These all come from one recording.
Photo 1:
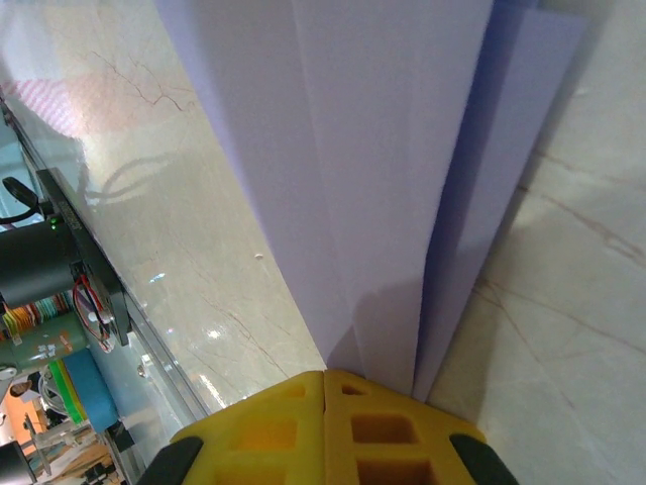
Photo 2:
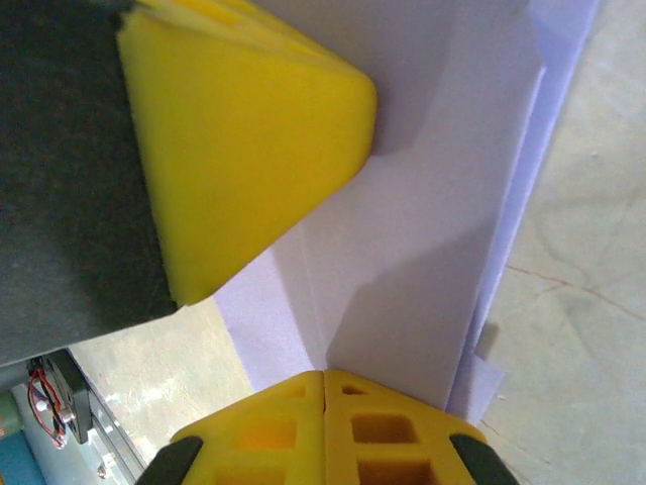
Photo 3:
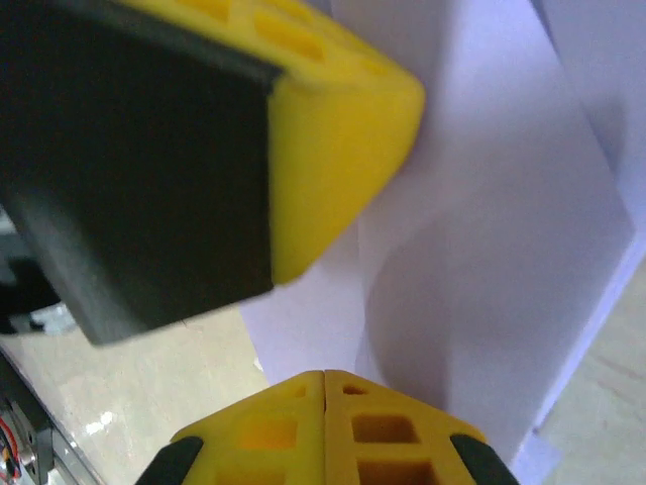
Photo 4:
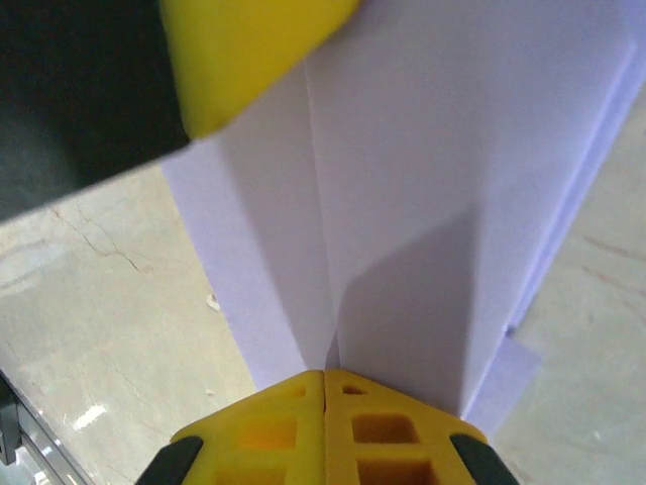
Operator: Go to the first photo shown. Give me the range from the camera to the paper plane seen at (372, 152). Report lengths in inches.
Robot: The range from the camera to the paper plane seen at (372, 152) is 2.5 inches.
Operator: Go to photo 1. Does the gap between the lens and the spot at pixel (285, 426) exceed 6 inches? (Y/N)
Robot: N
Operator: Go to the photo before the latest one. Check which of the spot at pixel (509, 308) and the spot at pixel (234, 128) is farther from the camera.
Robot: Of the two, the spot at pixel (509, 308) and the spot at pixel (234, 128), the farther is the spot at pixel (509, 308).
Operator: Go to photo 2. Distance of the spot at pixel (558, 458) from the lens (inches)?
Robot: The spot at pixel (558, 458) sits 2.4 inches from the camera.
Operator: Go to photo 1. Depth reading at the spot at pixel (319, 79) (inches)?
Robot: The estimated depth of the spot at pixel (319, 79) from the camera is 2.6 inches.
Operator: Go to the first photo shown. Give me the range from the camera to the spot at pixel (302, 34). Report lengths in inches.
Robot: The distance between the lens and the spot at pixel (302, 34) is 2.6 inches.
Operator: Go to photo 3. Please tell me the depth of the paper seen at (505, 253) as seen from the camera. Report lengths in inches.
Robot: In camera coordinates, the paper seen at (505, 253) has a depth of 2.8 inches.
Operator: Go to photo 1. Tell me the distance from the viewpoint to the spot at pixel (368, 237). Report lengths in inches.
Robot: The range from the camera to the spot at pixel (368, 237) is 2.8 inches.
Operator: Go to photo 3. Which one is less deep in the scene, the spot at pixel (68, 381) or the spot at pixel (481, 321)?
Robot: Measured from the camera, the closer of the spot at pixel (68, 381) and the spot at pixel (481, 321) is the spot at pixel (481, 321).
